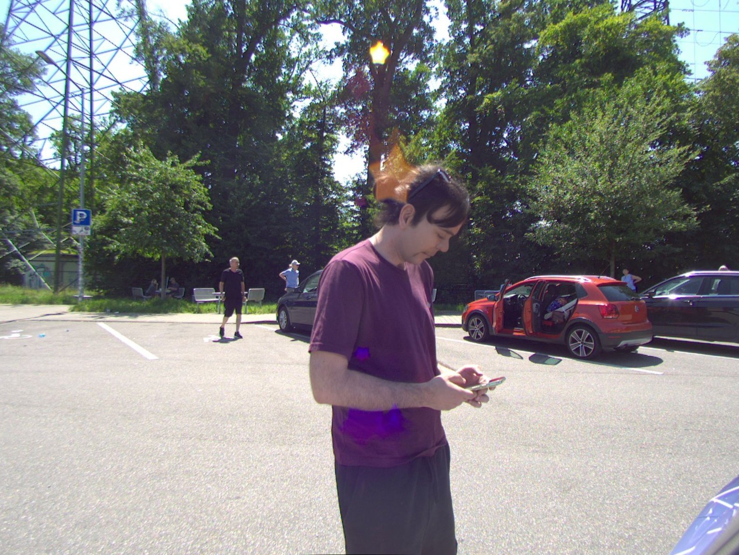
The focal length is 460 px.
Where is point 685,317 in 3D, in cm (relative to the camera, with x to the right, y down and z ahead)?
(649, 79, 961)

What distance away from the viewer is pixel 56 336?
10394mm

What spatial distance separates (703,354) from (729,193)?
15195mm

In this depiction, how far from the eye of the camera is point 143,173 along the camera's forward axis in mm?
17930

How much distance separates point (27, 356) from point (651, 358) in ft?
35.9

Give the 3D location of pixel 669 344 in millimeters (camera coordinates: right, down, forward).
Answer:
(6452, 1385, 10056)

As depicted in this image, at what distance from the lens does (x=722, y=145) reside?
20782mm

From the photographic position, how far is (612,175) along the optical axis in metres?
17.6

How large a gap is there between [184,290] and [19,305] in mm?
10645

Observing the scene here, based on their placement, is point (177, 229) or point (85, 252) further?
point (85, 252)

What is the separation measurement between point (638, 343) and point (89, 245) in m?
31.3

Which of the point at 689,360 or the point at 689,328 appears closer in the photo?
the point at 689,360

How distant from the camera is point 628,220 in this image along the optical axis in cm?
1647

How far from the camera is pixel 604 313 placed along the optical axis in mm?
8110

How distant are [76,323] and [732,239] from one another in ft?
83.4

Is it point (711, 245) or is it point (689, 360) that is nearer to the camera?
point (689, 360)

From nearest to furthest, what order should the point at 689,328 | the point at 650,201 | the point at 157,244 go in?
1. the point at 689,328
2. the point at 650,201
3. the point at 157,244

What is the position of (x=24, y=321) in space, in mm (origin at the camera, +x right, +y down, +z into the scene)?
(-10217, 1246, 13329)

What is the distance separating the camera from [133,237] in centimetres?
1696

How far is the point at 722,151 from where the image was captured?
70.8 feet

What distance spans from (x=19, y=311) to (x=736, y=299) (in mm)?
20389

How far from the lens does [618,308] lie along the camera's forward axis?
26.9ft

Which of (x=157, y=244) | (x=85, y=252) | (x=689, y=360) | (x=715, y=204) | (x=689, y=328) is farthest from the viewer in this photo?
(x=85, y=252)
